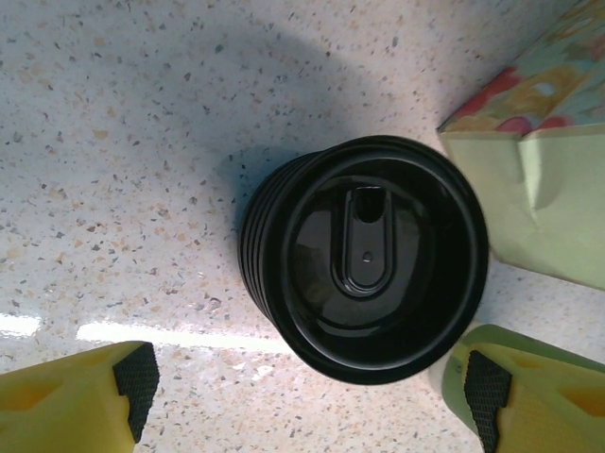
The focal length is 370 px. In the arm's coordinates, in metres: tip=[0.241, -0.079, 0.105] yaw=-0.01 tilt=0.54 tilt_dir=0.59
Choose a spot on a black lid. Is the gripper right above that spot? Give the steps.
Black lid: pixel (364, 236)
Going straight down, the gripper lands at: (259, 308)
Error right in the picture ~ 0.048 m
Error up in the picture ~ 0.019 m
Picture right, in the arm's axes = (cos(yaw), sin(yaw)) = (cos(-0.01), sin(-0.01)) = (1.000, -0.010)
Picture up, in the arm's axes = (-sin(yaw), cos(yaw)) = (0.010, 1.000)
Move = error right * picture right + error up * picture up = 0.048 * (1.000, -0.010) + 0.019 * (0.010, 1.000) = (0.048, 0.019) m
New position = tip + move = (0.241, -0.079) + (0.048, 0.019) = (0.289, -0.060) m
Length of the move = sqrt(0.048**2 + 0.019**2) = 0.052 m
Lined up (within 0.02 m)? 0.052 >= 0.02, so no
